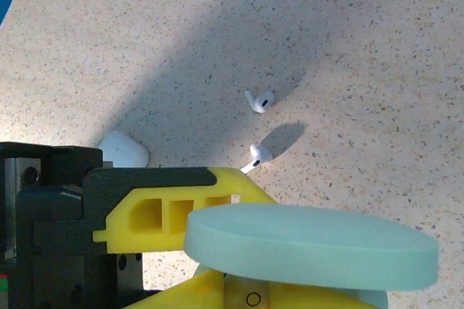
Tell me whether the white earbud @ 250,307 is above or below the gripper axis in the wrist view, and how far.
-> 6 mm down.
The white case @ 124,149: how far in front of the fingers, along the direction the hand points?
1: 241 mm
2: 168 mm
-> 1
What is the lateral distance, with direction, from the gripper tips to the white case @ 124,149?
1: 122 mm to the left
2: 122 mm to the right
-> 1
State the up/down offset of the mint lid @ 308,246 from the gripper's pointing line in the end effector's frame.
1: 31 mm up
2: 31 mm down
-> 1
Can you see if the mint lid @ 308,246 is left of the fingertips?
1: No
2: Yes
-> 1
Tell me the distance from the viewpoint to the white earbud @ 250,307.
1: 49 mm
2: 94 mm
-> 2
